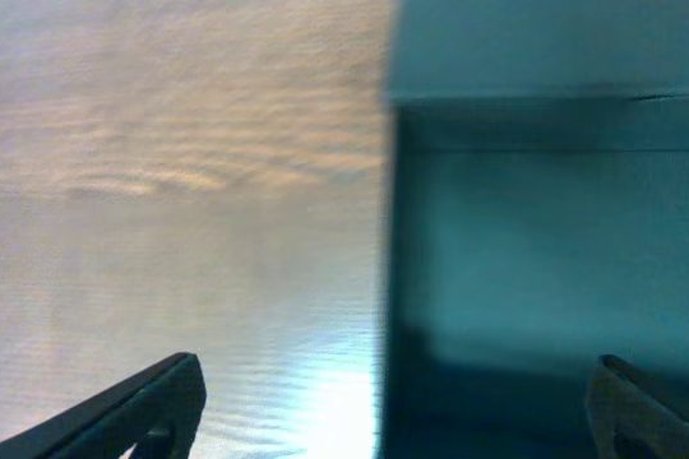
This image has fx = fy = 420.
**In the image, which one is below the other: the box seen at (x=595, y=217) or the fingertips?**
the fingertips

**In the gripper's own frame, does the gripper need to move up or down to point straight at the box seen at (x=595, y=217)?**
down

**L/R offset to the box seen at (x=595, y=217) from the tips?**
12.8 cm right

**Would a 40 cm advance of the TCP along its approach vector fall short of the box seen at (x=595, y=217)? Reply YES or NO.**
NO

